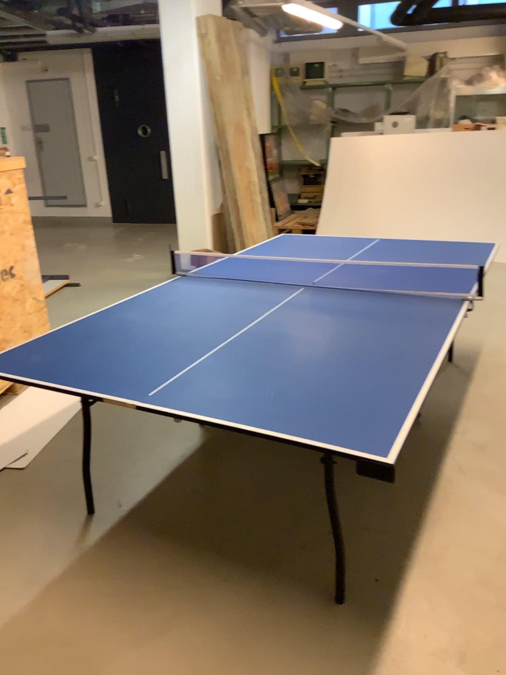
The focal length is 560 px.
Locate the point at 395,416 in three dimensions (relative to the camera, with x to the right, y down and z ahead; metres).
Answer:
(0.38, 0.23, 1.49)

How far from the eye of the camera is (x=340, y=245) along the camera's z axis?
3.06 m

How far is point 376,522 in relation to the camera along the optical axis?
2.22 m

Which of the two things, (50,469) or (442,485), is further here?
(50,469)

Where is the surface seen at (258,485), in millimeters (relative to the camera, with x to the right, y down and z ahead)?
(29, 695, 2496)

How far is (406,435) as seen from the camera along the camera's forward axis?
2686 millimetres

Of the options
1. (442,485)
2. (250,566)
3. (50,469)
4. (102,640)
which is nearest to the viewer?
(102,640)

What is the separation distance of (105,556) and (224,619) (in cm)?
55

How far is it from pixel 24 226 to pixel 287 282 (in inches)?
72.5

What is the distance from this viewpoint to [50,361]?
196cm

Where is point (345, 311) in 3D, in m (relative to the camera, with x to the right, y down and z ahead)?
(0.40, -0.08, 2.36)

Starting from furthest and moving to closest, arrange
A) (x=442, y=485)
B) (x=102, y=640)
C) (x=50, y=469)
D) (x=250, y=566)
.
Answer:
(x=50, y=469), (x=442, y=485), (x=250, y=566), (x=102, y=640)

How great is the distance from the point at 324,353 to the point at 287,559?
0.78m

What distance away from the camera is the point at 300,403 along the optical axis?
5.25 ft

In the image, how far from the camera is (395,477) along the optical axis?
8.28 feet

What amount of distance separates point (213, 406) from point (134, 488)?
110 cm

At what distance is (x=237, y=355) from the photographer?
6.41 ft

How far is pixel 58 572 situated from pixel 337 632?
1.02 m

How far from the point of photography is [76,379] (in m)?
1.79

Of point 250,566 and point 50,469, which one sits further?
point 50,469

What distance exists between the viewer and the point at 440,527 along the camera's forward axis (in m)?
2.18

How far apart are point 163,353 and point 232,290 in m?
0.82

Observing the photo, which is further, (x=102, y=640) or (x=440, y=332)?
(x=440, y=332)
